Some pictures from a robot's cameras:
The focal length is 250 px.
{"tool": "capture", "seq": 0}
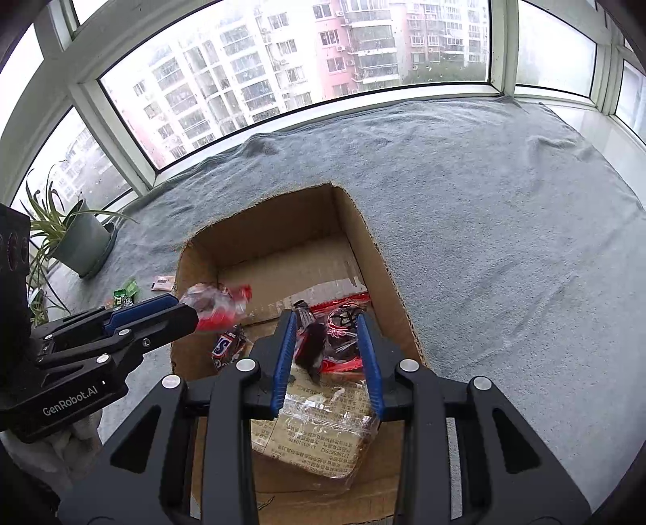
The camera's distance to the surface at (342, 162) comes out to 34cm.
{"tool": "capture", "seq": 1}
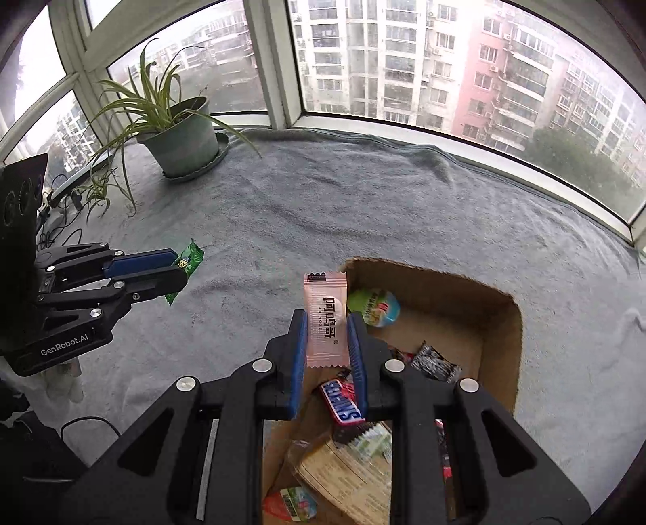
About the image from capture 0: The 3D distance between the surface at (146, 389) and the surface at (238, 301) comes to 19cm.
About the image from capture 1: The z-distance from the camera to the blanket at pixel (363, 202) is 33cm.
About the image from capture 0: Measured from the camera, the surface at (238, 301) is 18cm away.
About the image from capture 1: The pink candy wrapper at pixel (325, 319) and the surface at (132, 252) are 38cm apart.
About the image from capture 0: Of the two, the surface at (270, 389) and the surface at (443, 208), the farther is the surface at (443, 208).
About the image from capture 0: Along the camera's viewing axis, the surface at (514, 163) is 28cm out.
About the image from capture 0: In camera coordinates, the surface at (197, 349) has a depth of 19cm.
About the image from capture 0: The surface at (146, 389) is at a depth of 21cm.
